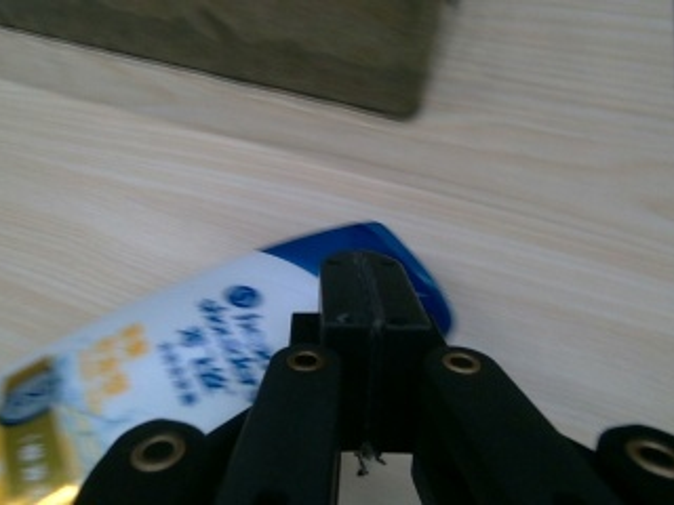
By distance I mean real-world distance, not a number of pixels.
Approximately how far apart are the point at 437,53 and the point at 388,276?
0.169 m

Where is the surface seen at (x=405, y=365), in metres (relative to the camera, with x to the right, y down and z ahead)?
(0.011, 0.018, 0.076)

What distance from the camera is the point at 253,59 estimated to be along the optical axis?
0.197 metres

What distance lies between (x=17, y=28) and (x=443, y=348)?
27.4 centimetres

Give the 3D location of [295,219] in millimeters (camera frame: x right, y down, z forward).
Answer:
(-16, -12, 174)

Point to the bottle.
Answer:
(127, 379)

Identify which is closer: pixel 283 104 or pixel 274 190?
pixel 274 190

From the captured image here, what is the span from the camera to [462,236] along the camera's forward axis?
0.561 feet

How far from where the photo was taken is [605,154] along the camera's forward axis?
0.191m

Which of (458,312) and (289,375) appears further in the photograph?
(458,312)

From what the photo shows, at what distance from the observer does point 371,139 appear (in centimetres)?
19.5

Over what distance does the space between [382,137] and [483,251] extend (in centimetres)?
6.5

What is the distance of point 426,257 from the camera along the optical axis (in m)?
0.166

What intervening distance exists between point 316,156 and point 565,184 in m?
0.099

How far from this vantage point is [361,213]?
0.579 ft

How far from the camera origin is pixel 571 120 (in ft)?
0.657

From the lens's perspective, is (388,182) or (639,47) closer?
(388,182)

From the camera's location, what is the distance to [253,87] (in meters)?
0.211
